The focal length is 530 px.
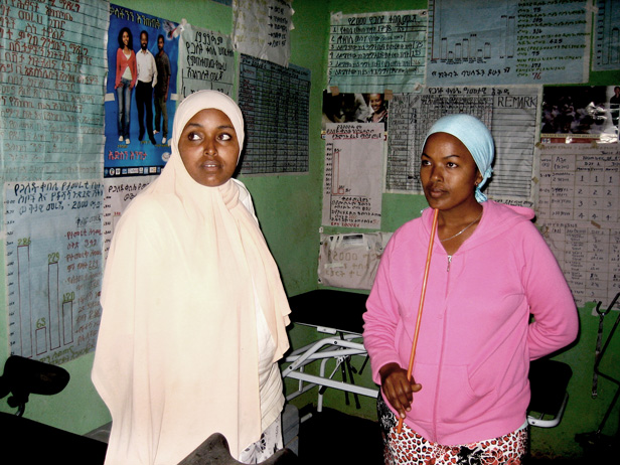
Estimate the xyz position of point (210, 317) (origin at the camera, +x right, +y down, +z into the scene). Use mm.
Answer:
(-250, 214, 1325)

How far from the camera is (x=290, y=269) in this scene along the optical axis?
10.1 feet

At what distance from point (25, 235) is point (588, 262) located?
2574 millimetres

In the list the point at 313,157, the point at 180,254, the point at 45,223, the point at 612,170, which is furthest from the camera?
the point at 313,157

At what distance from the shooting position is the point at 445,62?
2.94 m

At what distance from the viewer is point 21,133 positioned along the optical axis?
151 cm

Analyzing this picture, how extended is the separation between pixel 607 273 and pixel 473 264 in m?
1.74

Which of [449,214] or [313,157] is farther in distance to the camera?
[313,157]

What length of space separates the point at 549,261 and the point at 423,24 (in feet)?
6.74

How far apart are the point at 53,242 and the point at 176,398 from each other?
0.68 m

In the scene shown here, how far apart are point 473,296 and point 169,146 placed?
1305mm

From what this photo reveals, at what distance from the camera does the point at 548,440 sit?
2.89m

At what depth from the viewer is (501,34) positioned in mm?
2809

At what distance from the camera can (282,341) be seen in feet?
5.03

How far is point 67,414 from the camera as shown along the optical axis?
5.61 feet

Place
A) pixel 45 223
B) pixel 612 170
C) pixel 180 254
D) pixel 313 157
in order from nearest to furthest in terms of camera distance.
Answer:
pixel 180 254 → pixel 45 223 → pixel 612 170 → pixel 313 157

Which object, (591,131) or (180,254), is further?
(591,131)

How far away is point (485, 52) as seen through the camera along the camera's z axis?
285cm

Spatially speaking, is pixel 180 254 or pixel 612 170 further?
pixel 612 170

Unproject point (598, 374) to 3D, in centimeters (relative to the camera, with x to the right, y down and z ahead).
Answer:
(150, 74, 273)

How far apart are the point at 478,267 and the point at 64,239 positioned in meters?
1.25

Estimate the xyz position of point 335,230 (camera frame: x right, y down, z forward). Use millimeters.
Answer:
(162, -10, 3309)

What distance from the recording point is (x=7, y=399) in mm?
1510
